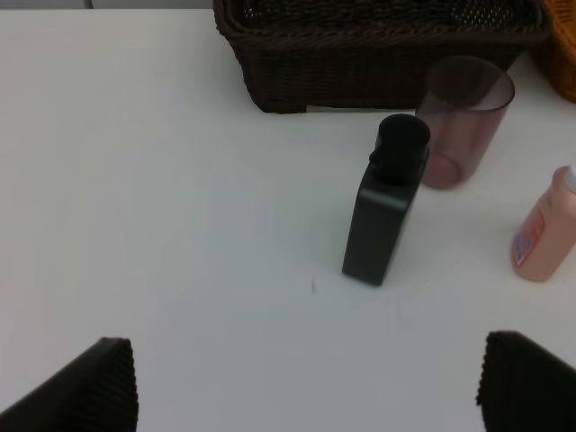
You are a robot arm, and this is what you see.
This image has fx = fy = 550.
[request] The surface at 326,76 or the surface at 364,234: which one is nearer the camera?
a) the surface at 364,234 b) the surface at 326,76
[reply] a)
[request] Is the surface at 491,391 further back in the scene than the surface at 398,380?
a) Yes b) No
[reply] b)
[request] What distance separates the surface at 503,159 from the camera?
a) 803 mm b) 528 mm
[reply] b)
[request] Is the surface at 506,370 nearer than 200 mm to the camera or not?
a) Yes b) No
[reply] a)
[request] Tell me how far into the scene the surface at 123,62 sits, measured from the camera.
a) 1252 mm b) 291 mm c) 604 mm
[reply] c)
